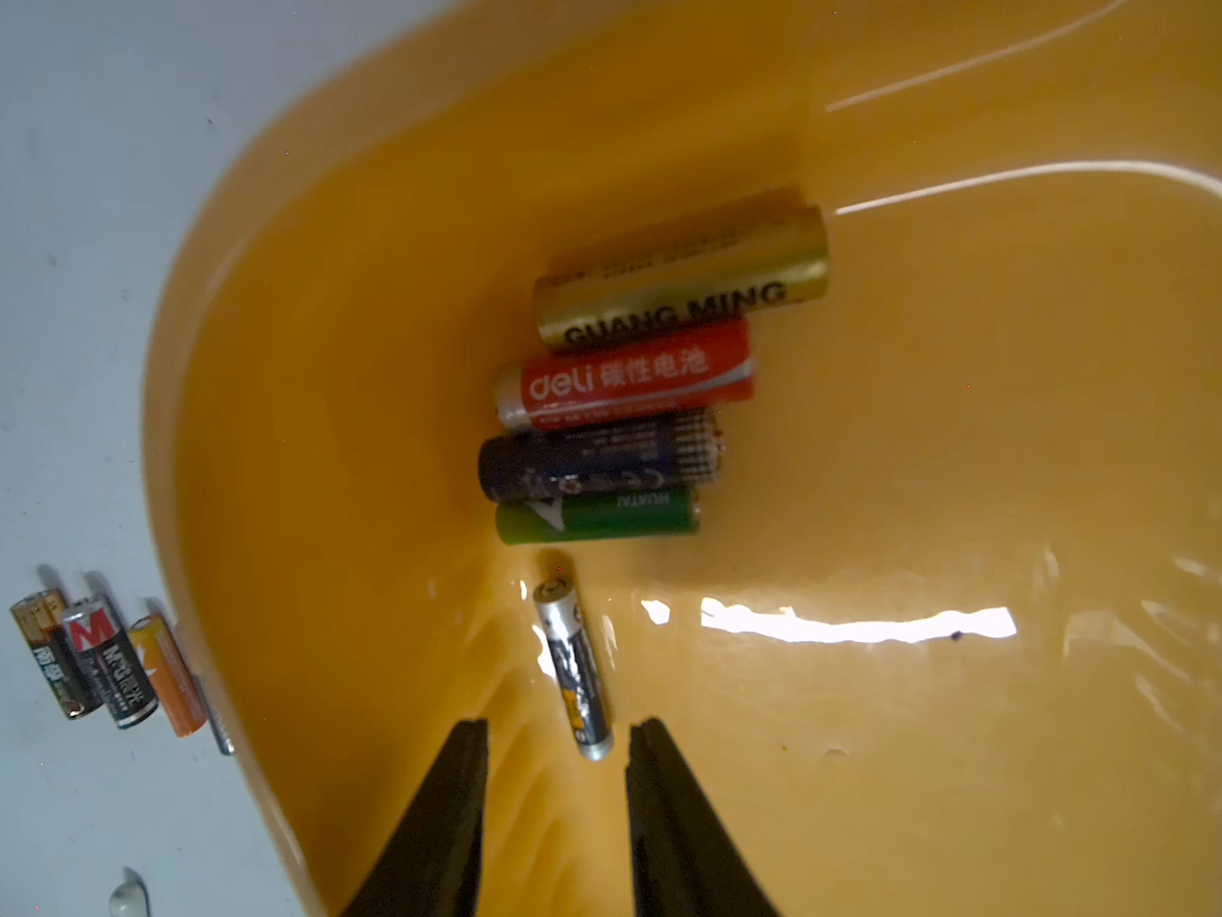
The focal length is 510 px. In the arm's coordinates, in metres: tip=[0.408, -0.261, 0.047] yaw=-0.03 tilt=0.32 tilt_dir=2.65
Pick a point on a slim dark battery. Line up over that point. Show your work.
Slim dark battery: pixel (96, 635)
Where the gripper would land: (600, 629)
Offset right in the picture ≈ -0.188 m
Offset up in the picture ≈ -0.042 m
Picture right, in the arm's axes = (cos(yaw), sin(yaw)) = (cos(-0.03), sin(-0.03)) = (1.000, -0.030)
Picture up, in the arm's axes = (-sin(yaw), cos(yaw)) = (0.030, 1.000)
Move = offset right * picture right + offset up * picture up = -0.188 * (1.000, -0.030) + (-0.042) * (0.030, 1.000) = (-0.189, -0.036) m
Goal = tip + move = (0.408, -0.261) + (-0.189, -0.036) = (0.219, -0.297) m
Distance to move = sqrt((-0.189)^2 + (-0.036)^2) = 0.192 m
Already lined up (within 0.02 m)? 0.192 >= 0.02, so no
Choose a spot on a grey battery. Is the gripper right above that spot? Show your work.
Grey battery: pixel (554, 597)
Where the gripper would land: (600, 629)
Offset right in the picture ≈ -0.009 m
Offset up in the picture ≈ 0.011 m
Picture right, in the arm's axes = (cos(yaw), sin(yaw)) = (cos(-0.03), sin(-0.03)) = (1.000, -0.030)
Picture up, in the arm's axes = (-sin(yaw), cos(yaw)) = (0.030, 1.000)
Move = offset right * picture right + offset up * picture up = -0.009 * (1.000, -0.030) + 0.011 * (0.030, 1.000) = (-0.009, 0.011) m
Goal = tip + move = (0.408, -0.261) + (-0.009, 0.011) = (0.399, -0.250) m
Distance to move = sqrt((-0.009)^2 + 0.011^2) = 0.014 m
Lined up (within 0.02 m)? 0.014 < 0.02, so yes
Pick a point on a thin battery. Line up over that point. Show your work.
Thin battery: pixel (590, 517)
Where the gripper would land: (600, 629)
Offset right in the picture ≈ 0.000 m
Offset up in the picture ≈ 0.034 m
Picture right, in the arm's axes = (cos(yaw), sin(yaw)) = (cos(-0.03), sin(-0.03)) = (1.000, -0.030)
Picture up, in the arm's axes = (-sin(yaw), cos(yaw)) = (0.030, 1.000)
Move = offset right * picture right + offset up * picture up = 0.000 * (1.000, -0.030) + 0.034 * (0.030, 1.000) = (0.001, 0.034) m
Goal = tip + move = (0.408, -0.261) + (0.001, 0.034) = (0.409, -0.227) m
Distance to move = sqrt(0.001^2 + 0.034^2) = 0.034 m
Already lined up (within 0.02 m)? 0.034 >= 0.02, so no
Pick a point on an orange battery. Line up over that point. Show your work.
Orange battery: pixel (163, 663)
Where the gripper would land: (600, 629)
Offset right in the picture ≈ -0.160 m
Offset up in the picture ≈ -0.048 m
Picture right, in the arm's axes = (cos(yaw), sin(yaw)) = (cos(-0.03), sin(-0.03)) = (1.000, -0.030)
Picture up, in the arm's axes = (-sin(yaw), cos(yaw)) = (0.030, 1.000)
Move = offset right * picture right + offset up * picture up = -0.160 * (1.000, -0.030) + (-0.048) * (0.030, 1.000) = (-0.161, -0.043) m
Goal = tip + move = (0.408, -0.261) + (-0.161, -0.043) = (0.247, -0.304) m
Distance to move = sqrt((-0.161)^2 + (-0.043)^2) = 0.167 m
Already lined up (within 0.02 m)? 0.167 >= 0.02, so no
